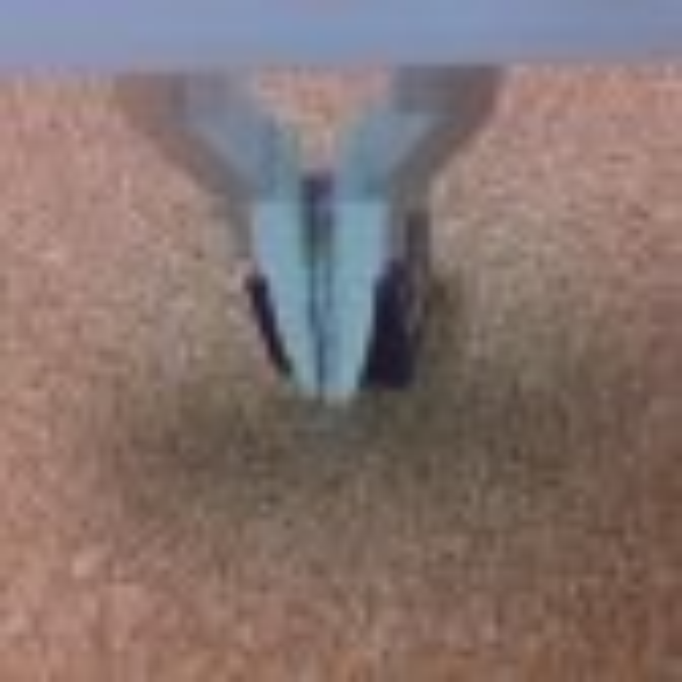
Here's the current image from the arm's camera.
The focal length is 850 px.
What's the front-to-back distance from point (247,507) to point (645,174), relative to the camera?

Approximately 1.8 inches.

Say the depth of the small purple block at (410,320).

Estimated at 7.7 inches.

Point (101,336) or the cork tabletop at (166,491), which one's closer?

Should be the cork tabletop at (166,491).

